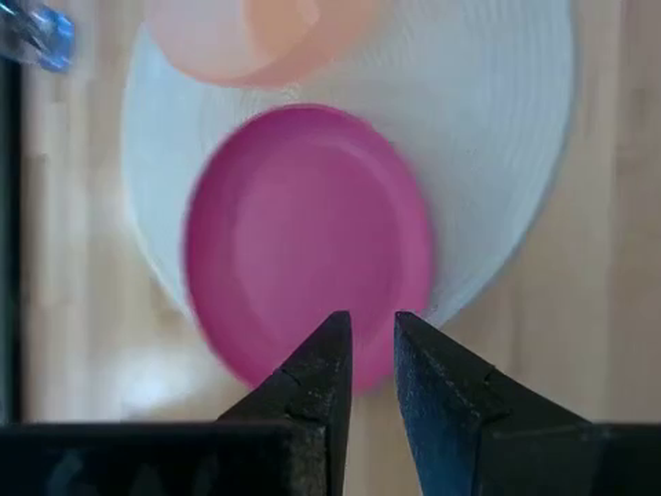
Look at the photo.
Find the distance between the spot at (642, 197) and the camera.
About 22 cm.
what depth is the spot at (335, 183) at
About 30 cm.
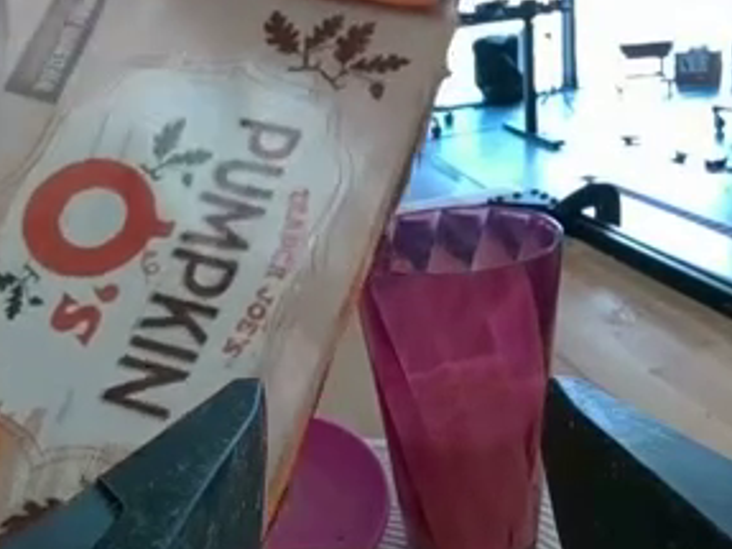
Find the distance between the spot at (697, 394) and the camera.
About 52 cm.
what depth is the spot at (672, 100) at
About 478 cm.
